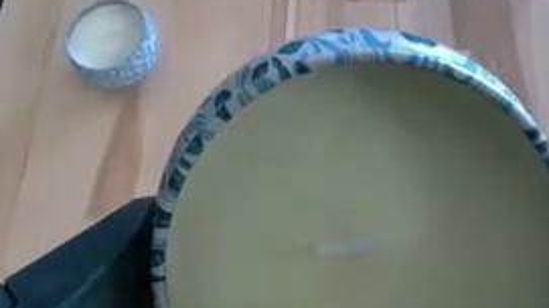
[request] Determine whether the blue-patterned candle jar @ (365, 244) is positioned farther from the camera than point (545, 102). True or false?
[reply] false
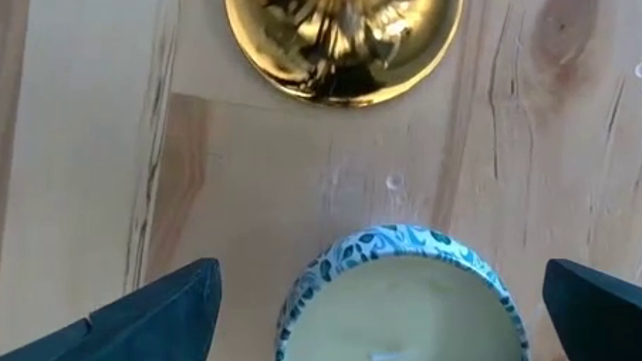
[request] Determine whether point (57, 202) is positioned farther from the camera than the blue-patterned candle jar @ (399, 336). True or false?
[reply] true
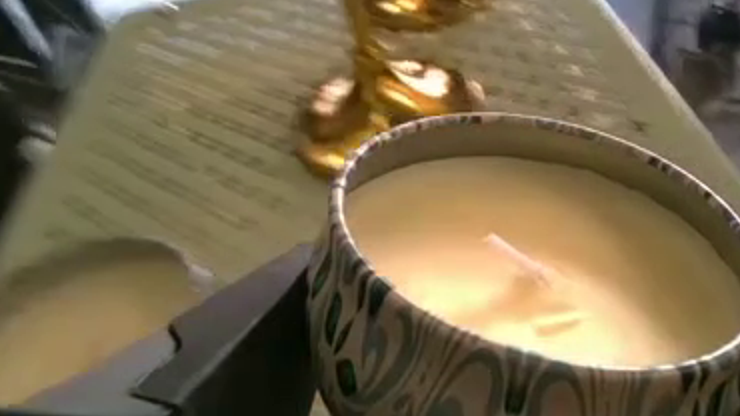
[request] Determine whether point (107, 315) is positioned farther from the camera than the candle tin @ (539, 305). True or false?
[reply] true
